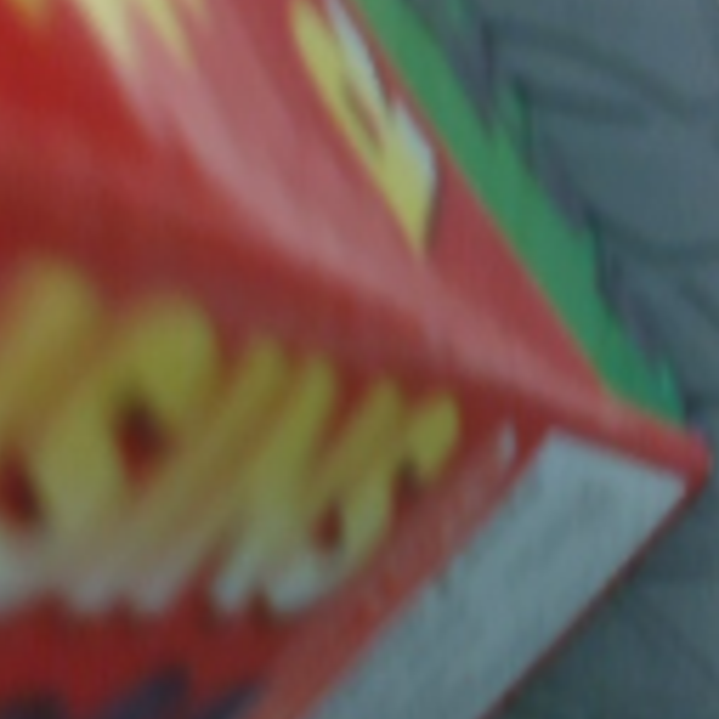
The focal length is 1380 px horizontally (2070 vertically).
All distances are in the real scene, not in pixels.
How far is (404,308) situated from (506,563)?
36mm

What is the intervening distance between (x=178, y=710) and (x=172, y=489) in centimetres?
2.0

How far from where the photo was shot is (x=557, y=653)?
0.135 metres

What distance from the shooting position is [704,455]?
0.128 metres

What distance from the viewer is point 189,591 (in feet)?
0.231

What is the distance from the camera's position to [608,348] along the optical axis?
4.47 inches

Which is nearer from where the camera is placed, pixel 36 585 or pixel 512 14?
pixel 36 585

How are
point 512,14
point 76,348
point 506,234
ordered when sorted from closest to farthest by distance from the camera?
point 76,348
point 506,234
point 512,14

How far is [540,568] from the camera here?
4.36 inches

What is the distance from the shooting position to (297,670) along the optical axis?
8.9 centimetres

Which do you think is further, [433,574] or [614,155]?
[614,155]

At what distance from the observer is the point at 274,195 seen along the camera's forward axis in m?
0.063

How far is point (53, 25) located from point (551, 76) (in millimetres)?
95

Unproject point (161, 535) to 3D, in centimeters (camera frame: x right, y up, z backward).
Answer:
(-0.9, -0.5, -6.5)

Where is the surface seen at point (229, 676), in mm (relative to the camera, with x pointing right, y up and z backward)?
(-8, -13, -82)

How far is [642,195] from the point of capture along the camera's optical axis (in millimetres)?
137

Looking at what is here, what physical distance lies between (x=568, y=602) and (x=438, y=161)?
0.040m

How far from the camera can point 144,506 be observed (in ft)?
0.202

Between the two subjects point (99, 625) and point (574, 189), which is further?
point (574, 189)

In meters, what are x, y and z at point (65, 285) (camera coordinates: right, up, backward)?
(-0.010, 0.002, -0.049)

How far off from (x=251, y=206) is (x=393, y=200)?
0.070ft

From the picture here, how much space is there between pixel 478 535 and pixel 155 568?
1.35 inches

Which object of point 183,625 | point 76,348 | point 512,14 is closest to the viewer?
point 76,348
